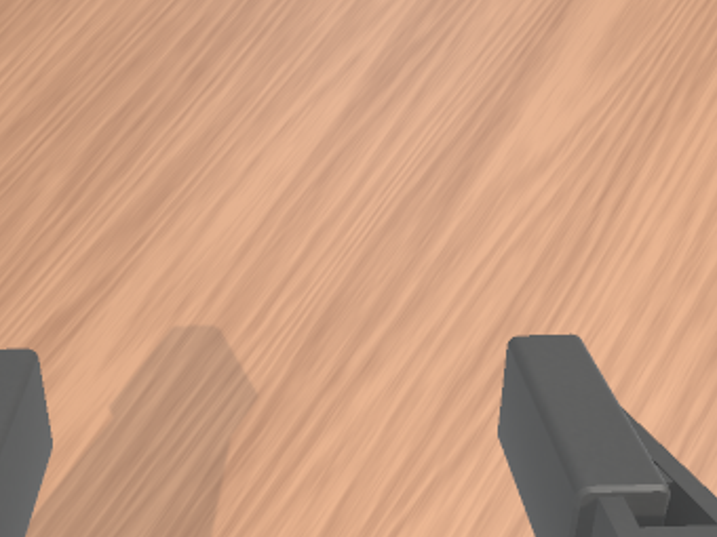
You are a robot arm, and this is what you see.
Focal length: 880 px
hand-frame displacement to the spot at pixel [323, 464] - 0.013 metres to the right, 0.062 metres down, 0.055 metres forward
